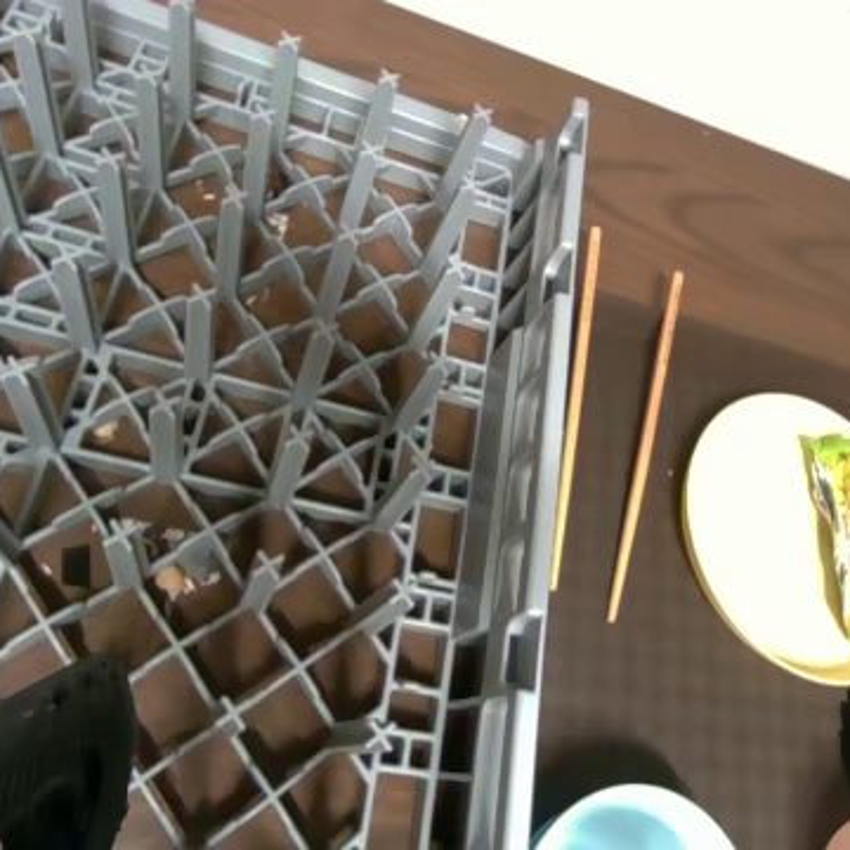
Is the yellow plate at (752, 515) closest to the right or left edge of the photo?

Right

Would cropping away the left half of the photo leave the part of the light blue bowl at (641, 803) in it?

Yes

